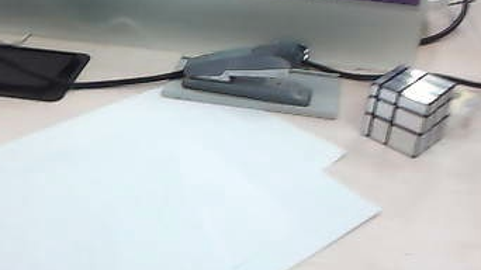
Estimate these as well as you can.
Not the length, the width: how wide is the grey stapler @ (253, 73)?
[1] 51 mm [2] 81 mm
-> 1
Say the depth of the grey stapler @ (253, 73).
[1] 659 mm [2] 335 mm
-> 1
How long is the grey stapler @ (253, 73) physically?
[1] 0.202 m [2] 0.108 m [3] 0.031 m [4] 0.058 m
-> 2
